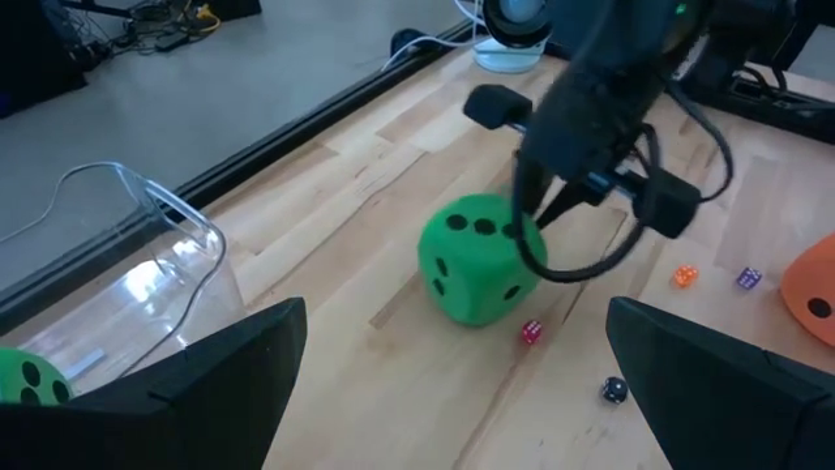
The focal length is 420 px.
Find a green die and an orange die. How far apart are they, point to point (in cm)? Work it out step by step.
Green die: at (479, 278), depth ~ 29.7 cm
Orange die: at (685, 274), depth ~ 37.9 cm
Difference in the image plane ~ 19.8 cm
Depth difference = 37.9 - 29.7 = 8.2 cm
Distance = sqrt(difference in the image plane**2 + depth difference**2) = sqrt(19.8**2 + 8.2**2) = 21.4 cm
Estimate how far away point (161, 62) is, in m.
2.506
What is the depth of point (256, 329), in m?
0.084
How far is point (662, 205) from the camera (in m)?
0.281
